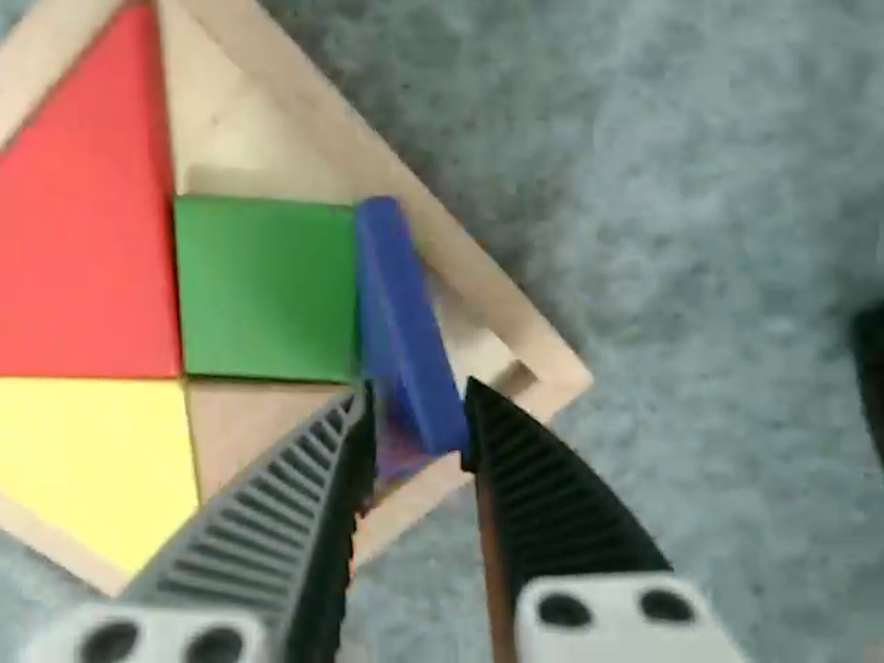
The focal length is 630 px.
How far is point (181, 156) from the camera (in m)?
0.12
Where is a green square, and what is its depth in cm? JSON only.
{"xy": [264, 289], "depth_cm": 12.4}
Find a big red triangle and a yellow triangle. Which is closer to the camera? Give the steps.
Big red triangle: at (83, 207), depth ≈ 11.8 cm
Yellow triangle: at (83, 457), depth ≈ 14.1 cm
Depths: 11.8 < 14.1
Closer: big red triangle
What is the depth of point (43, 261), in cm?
12.2
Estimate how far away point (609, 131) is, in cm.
11.9
